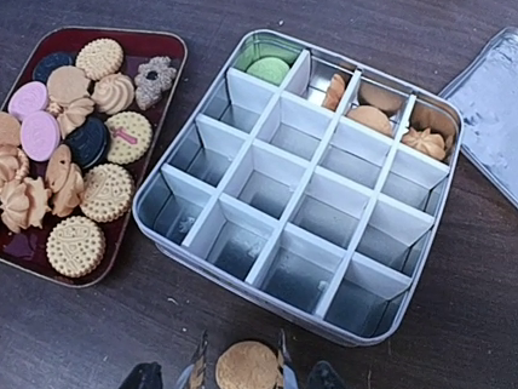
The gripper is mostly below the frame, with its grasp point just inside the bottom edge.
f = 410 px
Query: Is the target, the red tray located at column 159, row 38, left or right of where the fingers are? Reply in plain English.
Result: From the hand's current position, the red tray located at column 159, row 38 is to the left.
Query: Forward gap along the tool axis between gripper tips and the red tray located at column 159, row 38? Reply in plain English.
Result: Counting only the direction the gripper points, the red tray located at column 159, row 38 is ahead of the jaw tips by 32.4 centimeters.
